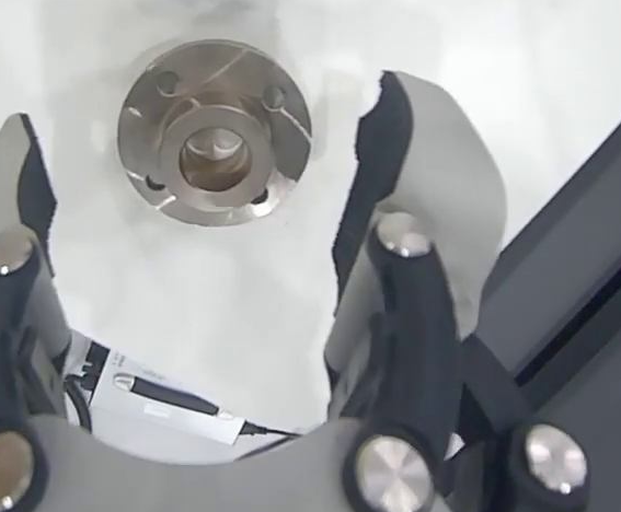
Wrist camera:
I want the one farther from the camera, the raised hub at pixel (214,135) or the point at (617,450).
point at (617,450)
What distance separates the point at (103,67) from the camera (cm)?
13.4
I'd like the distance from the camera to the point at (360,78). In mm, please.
148
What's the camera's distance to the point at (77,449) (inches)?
2.5
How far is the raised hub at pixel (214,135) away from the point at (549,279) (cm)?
87.1
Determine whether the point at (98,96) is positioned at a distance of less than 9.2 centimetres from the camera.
No
